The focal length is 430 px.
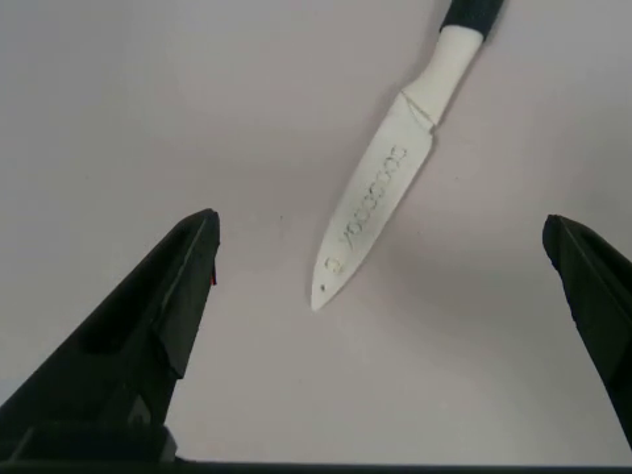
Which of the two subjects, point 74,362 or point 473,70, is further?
point 473,70

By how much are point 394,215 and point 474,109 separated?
7.8 centimetres

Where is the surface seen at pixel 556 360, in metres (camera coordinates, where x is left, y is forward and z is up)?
(-0.138, 0.234, -0.071)

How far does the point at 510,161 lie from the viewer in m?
0.240

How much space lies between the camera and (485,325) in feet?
0.787

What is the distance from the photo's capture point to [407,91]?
24.4 centimetres

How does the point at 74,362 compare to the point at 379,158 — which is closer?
the point at 74,362

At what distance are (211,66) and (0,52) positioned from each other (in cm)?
13.3

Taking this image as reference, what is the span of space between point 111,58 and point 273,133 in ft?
0.363

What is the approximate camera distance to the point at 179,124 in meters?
0.265

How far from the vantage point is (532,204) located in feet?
0.781

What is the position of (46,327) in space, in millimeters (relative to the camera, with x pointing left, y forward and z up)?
(162, 273, -55)

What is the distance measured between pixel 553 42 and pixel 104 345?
272 mm

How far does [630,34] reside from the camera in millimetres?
234

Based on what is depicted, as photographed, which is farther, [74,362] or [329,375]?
[329,375]

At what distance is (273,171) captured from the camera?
257 millimetres

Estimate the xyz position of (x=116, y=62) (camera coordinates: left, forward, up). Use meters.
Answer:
(0.121, 0.271, 0.106)

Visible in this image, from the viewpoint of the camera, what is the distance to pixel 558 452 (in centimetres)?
23.3

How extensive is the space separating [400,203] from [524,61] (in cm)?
11.1

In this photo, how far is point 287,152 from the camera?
257 millimetres

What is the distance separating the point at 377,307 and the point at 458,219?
2.75 inches
